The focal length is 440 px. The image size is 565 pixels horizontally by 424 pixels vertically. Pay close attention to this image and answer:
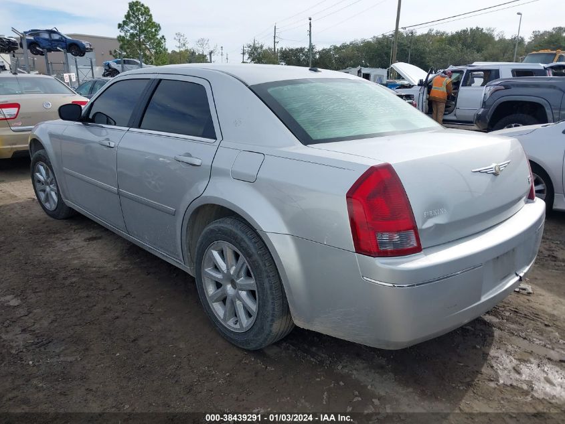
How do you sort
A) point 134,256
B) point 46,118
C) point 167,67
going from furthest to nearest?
point 46,118, point 134,256, point 167,67

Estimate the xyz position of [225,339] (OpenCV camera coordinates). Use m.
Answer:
(-0.35, 0.78, 2.70)

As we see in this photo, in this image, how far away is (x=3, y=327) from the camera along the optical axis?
9.32 ft

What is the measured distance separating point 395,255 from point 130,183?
6.93 ft

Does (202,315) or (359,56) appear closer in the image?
(202,315)

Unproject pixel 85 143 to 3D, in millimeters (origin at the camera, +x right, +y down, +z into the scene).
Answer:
(-1694, -586, 3782)

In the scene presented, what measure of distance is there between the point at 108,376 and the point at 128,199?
53.4 inches

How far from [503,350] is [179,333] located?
77.2 inches

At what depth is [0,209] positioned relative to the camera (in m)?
5.42

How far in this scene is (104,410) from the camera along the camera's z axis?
2.14 m

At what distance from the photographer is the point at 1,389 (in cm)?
227

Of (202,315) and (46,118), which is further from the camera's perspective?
(46,118)

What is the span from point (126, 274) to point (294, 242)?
2050 mm

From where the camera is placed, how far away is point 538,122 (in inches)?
287

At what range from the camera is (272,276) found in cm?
228

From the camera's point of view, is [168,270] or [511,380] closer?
[511,380]

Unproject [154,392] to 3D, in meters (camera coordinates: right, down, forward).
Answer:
(-0.66, 0.92, 2.26)

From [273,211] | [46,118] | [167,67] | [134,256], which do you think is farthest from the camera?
[46,118]

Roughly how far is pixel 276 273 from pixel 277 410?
66cm

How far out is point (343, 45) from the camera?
68.6m

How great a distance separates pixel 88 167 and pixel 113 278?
1.00 m

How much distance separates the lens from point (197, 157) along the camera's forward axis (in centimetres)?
266

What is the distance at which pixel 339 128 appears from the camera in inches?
99.0
